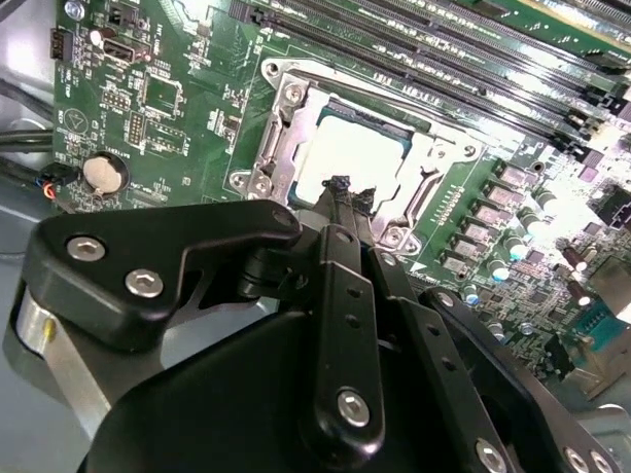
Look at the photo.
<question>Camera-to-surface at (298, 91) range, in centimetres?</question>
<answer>About 17.2 cm</answer>
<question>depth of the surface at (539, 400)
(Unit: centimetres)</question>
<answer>About 9.1 cm</answer>
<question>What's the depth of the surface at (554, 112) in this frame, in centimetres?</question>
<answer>About 16.9 cm</answer>
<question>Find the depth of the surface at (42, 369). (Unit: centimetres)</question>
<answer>About 7.6 cm</answer>
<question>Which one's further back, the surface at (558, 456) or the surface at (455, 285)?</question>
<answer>The surface at (455, 285)</answer>
